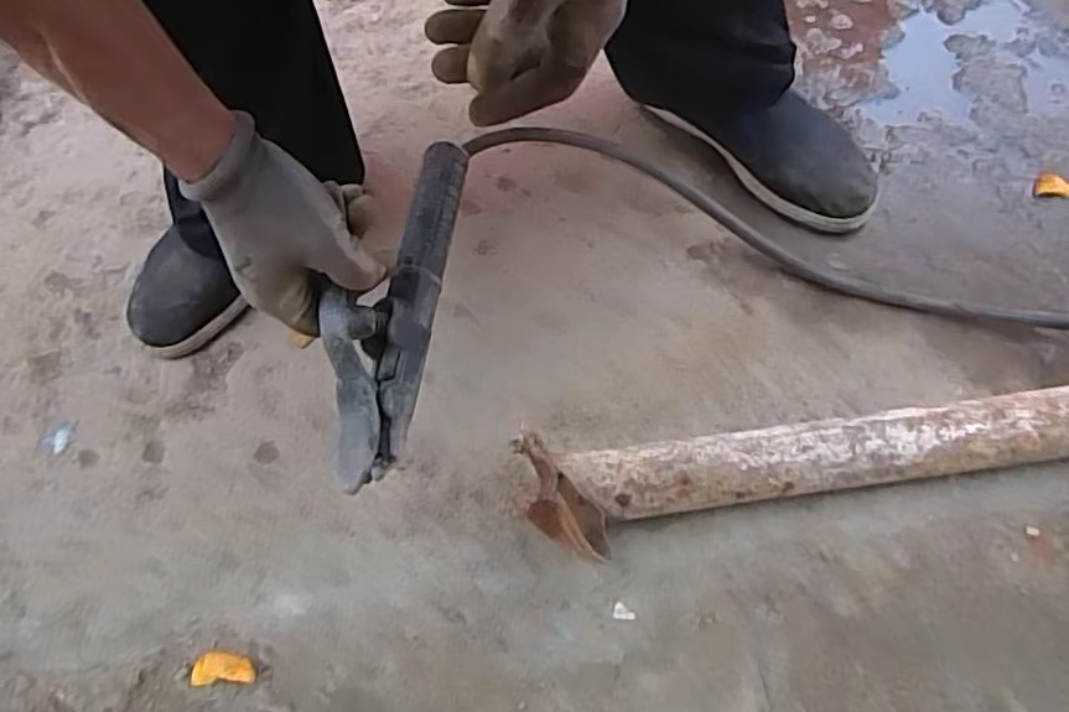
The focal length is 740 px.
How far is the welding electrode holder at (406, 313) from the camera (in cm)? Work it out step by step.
Endpoints: (430, 145), (355, 493)
Physical size ≈ 24.6 cm
Size in the image = √((430 − 355)² + (493 − 145)²) = 356 px
Distance from the camera = focal length × physical size / size in the image = 740 × 24.6 / 356 = 51.1 cm
